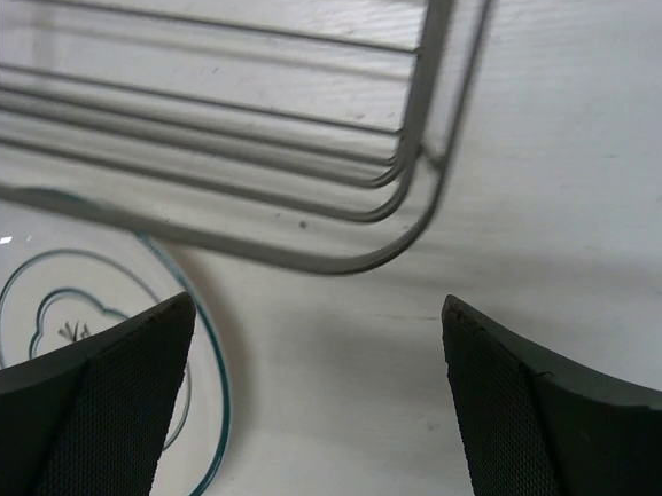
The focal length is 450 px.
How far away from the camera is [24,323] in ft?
0.874

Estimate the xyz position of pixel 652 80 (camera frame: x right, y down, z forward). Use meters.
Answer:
(0.121, -0.063, 0.167)

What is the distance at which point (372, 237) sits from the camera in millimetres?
206

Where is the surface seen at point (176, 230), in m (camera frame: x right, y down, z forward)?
(-0.079, -0.009, 0.230)

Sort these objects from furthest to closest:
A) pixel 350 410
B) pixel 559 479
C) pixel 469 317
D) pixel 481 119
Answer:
pixel 350 410
pixel 481 119
pixel 469 317
pixel 559 479

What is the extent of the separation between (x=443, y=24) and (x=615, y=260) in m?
0.119

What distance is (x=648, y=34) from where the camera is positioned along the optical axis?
164mm

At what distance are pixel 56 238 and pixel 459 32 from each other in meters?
0.230

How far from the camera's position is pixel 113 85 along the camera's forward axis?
0.222 meters

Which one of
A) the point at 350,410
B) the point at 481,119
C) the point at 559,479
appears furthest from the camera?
the point at 350,410

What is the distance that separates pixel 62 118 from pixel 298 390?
0.187 meters

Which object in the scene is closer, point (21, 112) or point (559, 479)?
point (559, 479)

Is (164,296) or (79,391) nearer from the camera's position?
(79,391)

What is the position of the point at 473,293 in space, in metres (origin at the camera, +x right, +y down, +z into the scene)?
(0.062, 0.020, 0.196)

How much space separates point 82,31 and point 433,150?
0.179 m

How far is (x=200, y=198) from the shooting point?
0.733 ft

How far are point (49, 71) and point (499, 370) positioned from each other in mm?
252

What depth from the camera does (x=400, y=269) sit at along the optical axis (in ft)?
0.672

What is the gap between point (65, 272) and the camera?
9.88 inches

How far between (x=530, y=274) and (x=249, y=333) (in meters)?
0.138

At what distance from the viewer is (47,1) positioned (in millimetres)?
221

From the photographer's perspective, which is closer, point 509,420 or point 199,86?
point 509,420

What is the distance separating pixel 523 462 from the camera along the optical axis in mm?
85
